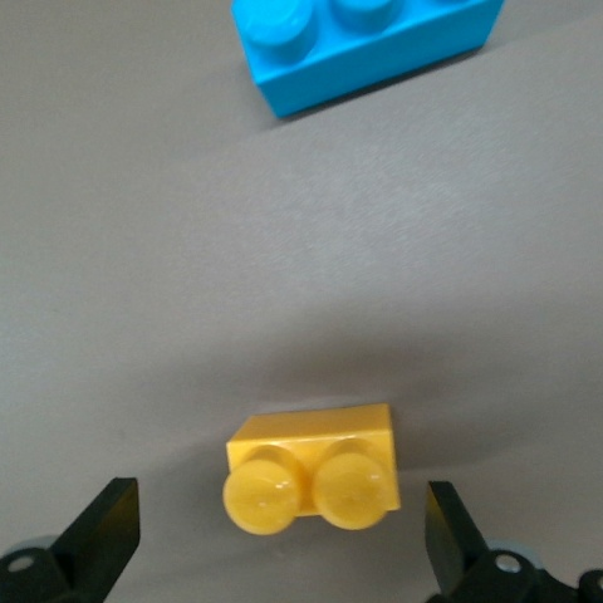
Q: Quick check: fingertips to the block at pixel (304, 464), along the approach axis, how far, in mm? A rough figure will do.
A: 14 millimeters.
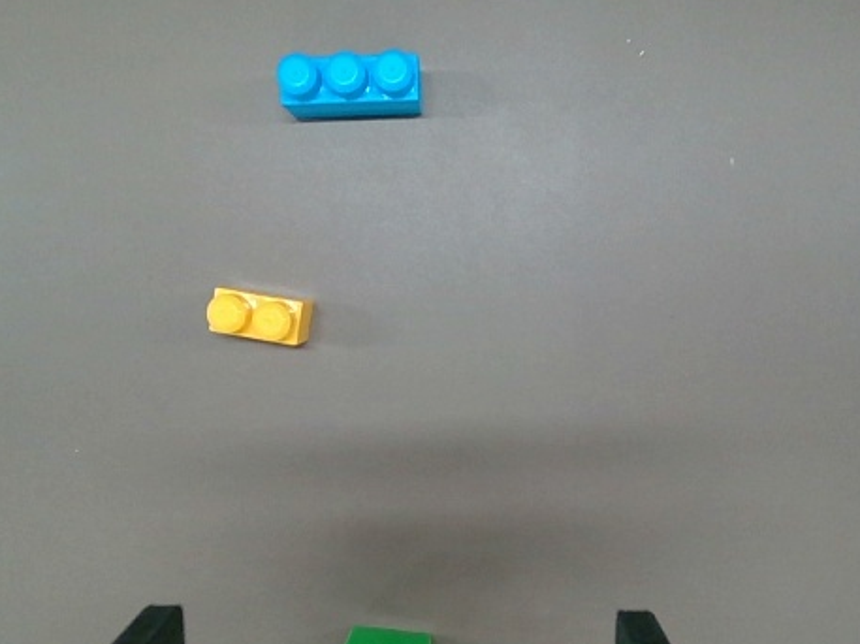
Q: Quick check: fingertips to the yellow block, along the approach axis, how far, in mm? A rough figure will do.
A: 338 millimeters.
